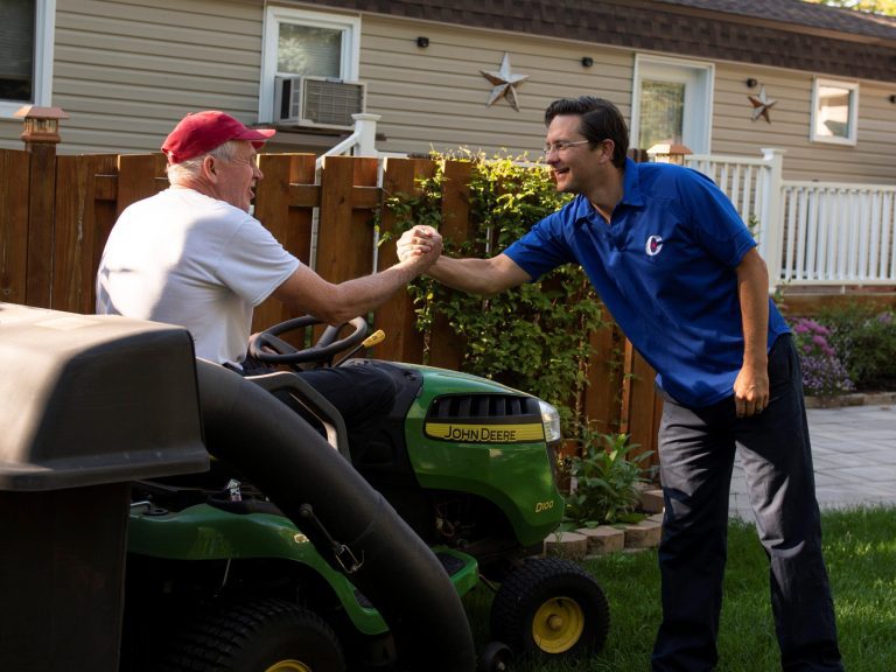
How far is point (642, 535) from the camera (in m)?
5.918
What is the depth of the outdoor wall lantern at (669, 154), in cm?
700.0
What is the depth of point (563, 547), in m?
5.625
